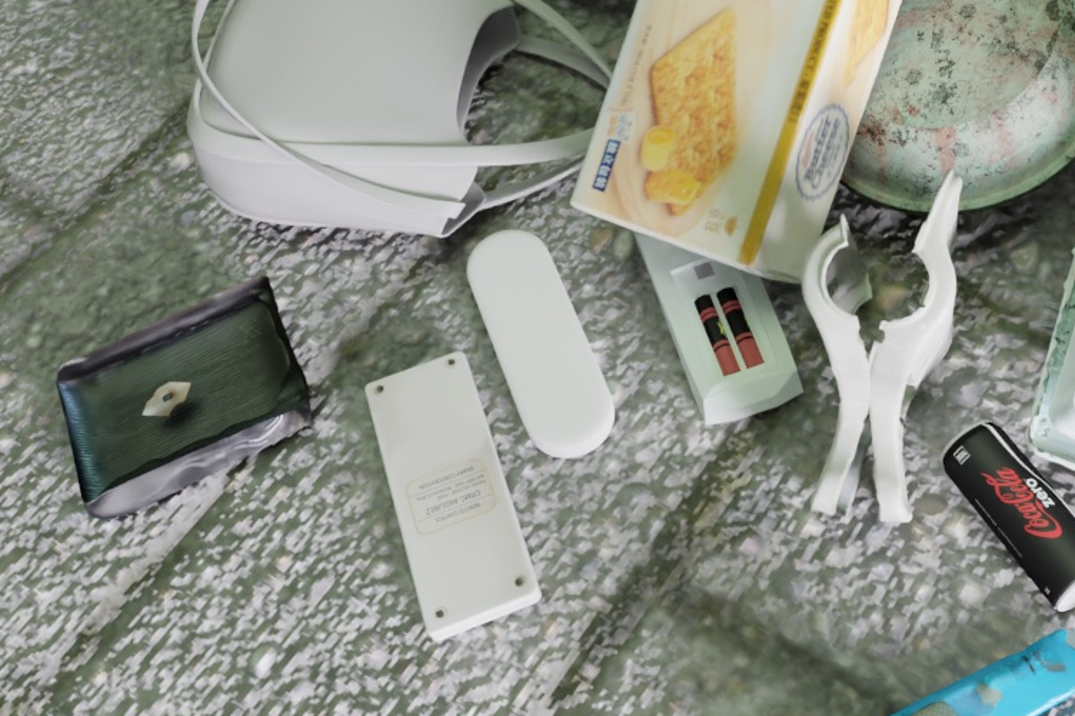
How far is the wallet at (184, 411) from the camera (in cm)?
63.7
